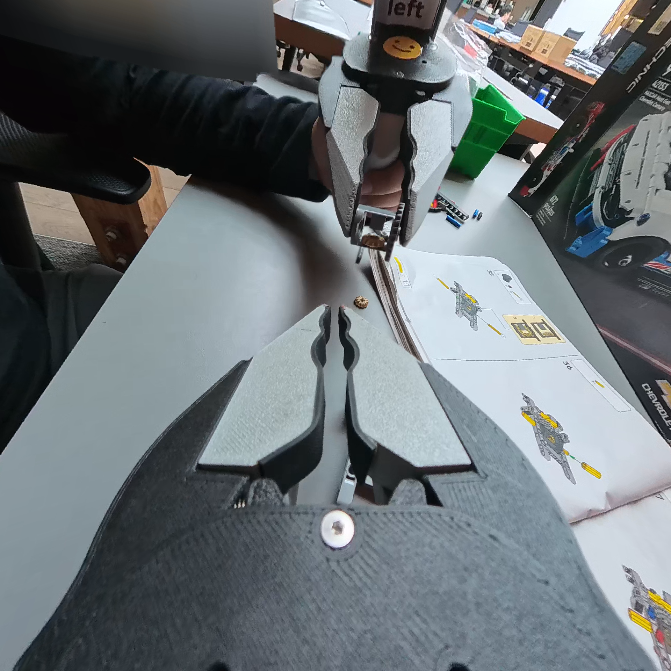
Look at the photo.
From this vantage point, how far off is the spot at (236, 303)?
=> Estimated at 8.7 inches.
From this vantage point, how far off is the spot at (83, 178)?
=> Estimated at 10.8 inches.
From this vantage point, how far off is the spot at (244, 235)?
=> Estimated at 10.6 inches.
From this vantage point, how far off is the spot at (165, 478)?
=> Estimated at 2.4 inches.
